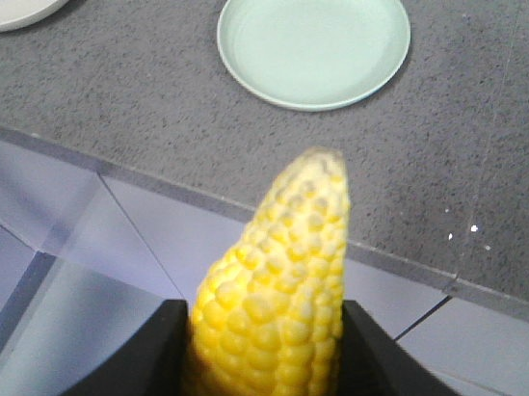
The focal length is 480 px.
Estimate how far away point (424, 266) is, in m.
0.435
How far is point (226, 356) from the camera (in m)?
0.099
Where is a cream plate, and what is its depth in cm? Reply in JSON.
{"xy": [307, 55], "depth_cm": 51.1}
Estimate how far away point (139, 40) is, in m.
0.542
